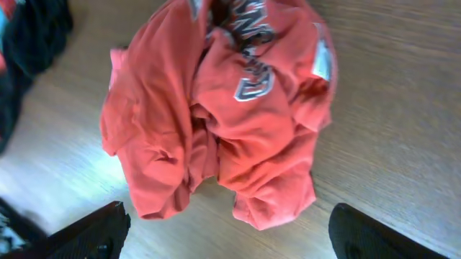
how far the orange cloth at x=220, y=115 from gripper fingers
11.8 centimeters.

